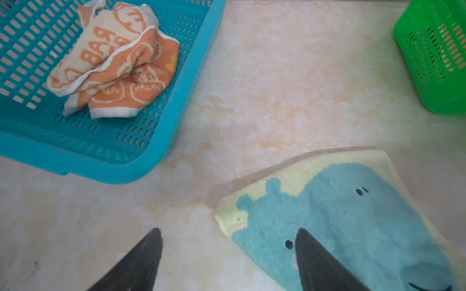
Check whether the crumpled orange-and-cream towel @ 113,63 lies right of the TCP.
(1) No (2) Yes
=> (1)
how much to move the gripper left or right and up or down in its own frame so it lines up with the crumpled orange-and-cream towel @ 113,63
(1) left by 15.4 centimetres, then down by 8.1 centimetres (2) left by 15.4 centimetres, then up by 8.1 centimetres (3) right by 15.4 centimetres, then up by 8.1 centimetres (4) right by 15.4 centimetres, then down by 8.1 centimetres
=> (2)
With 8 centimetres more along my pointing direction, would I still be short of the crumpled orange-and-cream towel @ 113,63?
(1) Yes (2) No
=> (1)
